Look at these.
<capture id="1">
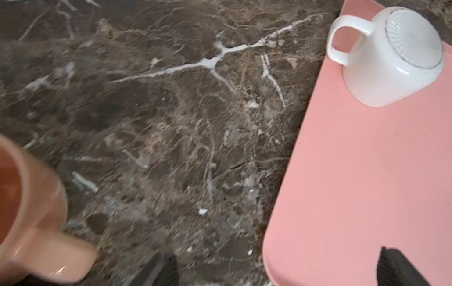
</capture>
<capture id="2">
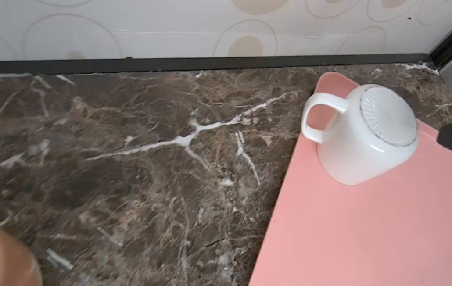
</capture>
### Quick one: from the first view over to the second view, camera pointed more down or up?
up

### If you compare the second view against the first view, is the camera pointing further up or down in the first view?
down

